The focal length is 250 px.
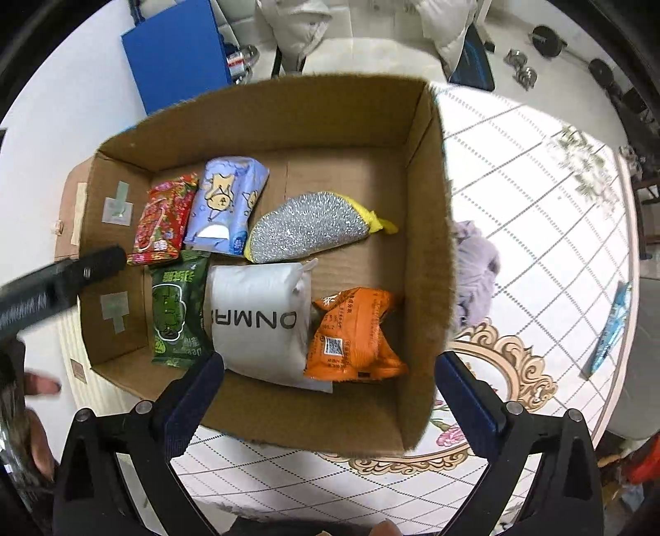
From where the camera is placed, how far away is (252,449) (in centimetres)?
27.0

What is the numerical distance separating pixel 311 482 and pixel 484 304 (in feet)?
1.02

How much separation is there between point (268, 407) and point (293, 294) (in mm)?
99

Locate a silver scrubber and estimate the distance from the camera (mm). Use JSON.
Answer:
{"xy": [309, 231], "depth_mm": 207}

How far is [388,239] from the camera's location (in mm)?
230

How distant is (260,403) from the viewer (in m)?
0.19

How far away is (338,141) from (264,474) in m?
0.43

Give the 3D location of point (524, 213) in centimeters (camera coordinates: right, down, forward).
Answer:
(22.4, -7.4, 22.2)

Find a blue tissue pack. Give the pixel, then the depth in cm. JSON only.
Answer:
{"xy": [225, 202], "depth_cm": 22.3}

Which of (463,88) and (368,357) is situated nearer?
(368,357)

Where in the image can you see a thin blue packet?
(615, 326)

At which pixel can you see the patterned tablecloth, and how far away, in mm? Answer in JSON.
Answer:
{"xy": [536, 206], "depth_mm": 218}

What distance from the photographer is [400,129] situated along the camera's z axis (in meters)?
0.19

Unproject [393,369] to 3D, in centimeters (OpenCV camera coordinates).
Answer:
(4.8, 7.0, 17.9)

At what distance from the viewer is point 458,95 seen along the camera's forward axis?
22.6 centimetres

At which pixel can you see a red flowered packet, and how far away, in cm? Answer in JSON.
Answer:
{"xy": [163, 223], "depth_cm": 21.3}

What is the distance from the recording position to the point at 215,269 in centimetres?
22.4

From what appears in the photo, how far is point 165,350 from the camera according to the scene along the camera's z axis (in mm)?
223

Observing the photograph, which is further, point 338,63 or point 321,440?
point 338,63

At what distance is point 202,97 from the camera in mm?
147

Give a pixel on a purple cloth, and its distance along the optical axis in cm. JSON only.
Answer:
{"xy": [474, 264], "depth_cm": 20.2}

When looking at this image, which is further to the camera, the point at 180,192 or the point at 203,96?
the point at 180,192

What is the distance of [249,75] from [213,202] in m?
0.65
